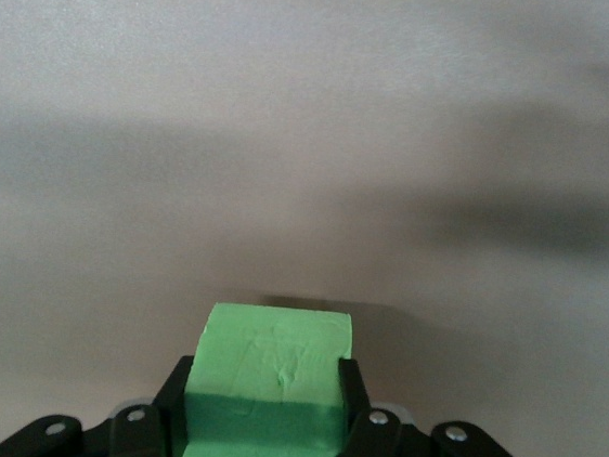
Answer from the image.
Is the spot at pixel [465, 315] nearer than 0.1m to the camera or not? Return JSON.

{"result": false}

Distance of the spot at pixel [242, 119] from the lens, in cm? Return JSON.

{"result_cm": 18.7}

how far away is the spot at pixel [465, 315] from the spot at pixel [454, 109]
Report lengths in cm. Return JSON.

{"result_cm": 10.1}

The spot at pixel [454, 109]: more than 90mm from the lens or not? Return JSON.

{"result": true}

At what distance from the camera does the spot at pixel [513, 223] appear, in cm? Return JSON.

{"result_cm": 19.9}

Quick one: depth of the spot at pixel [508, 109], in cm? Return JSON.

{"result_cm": 18.4}

